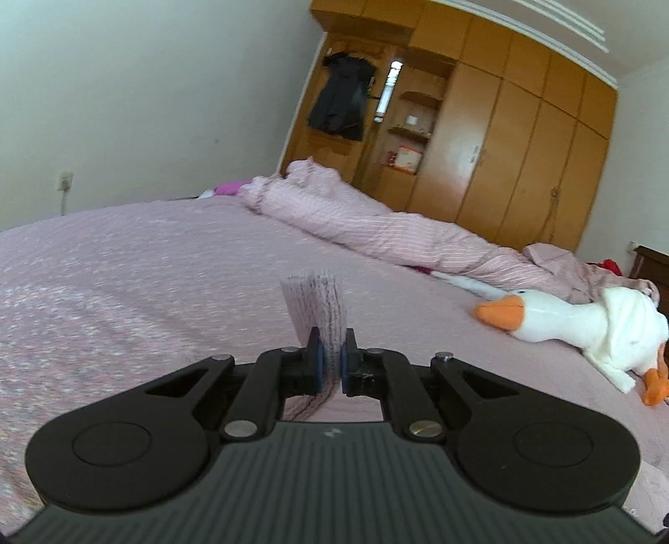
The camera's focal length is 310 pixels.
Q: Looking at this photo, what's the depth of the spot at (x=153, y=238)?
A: Depth: 50.1 centimeters.
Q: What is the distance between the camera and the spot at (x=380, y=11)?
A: The spot at (x=380, y=11) sits about 226.2 centimeters away.
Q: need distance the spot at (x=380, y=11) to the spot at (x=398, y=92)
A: Best guess: 90.3 centimeters.
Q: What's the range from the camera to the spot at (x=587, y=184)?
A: Roughly 213.3 centimeters.
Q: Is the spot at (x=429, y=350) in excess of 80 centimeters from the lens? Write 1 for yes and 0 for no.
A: 0
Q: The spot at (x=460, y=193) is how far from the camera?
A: It's about 249.8 centimeters away.
